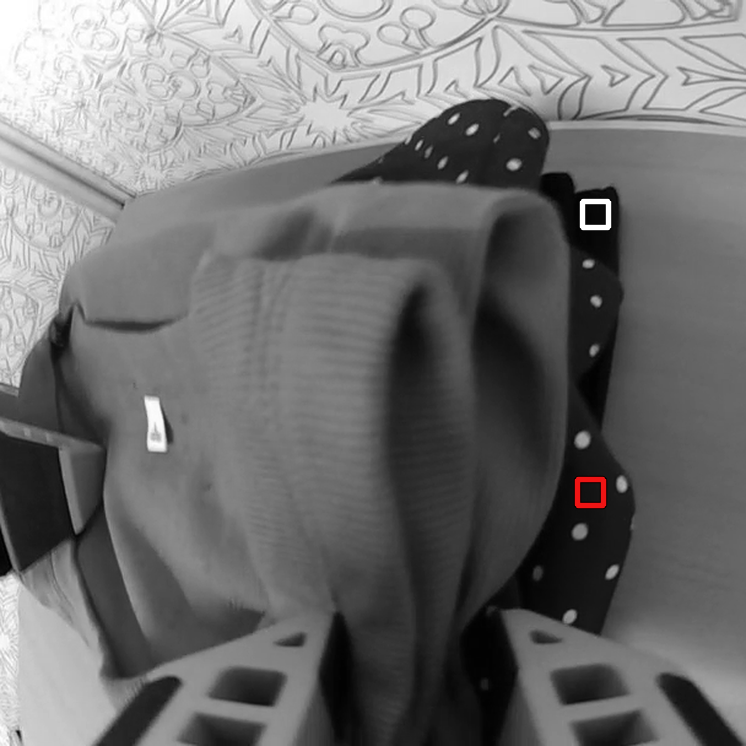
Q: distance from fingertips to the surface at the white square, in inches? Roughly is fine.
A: The surface at the white square lies roughly 5 in from the fingertips.
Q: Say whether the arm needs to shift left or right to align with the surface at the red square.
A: To line up with the surface at the red square, the gripper must shift right.
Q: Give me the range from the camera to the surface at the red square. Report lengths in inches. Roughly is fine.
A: The range from the camera to the surface at the red square is 4 in.
